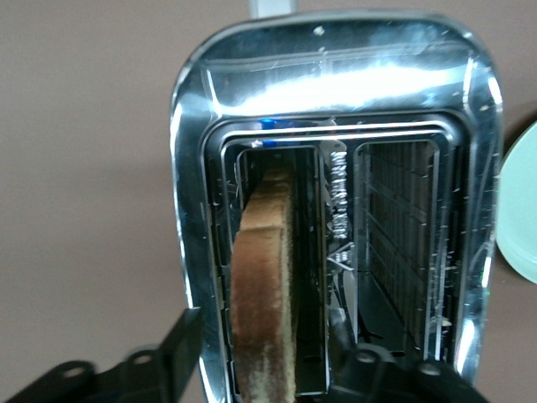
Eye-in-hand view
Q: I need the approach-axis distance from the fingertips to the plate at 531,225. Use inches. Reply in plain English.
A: In the gripper's forward direction, the gap from the tips to the plate at 531,225 measures 7.3 inches.
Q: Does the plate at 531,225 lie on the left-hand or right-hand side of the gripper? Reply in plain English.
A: In this image, the plate at 531,225 sits on the gripper's right.
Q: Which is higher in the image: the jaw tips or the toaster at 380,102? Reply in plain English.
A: In the image, the toaster at 380,102 appears higher than the jaw tips.
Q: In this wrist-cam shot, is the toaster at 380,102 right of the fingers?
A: Yes
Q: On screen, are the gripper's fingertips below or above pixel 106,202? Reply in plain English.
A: In the picture, the gripper's fingertips are below pixel 106,202.
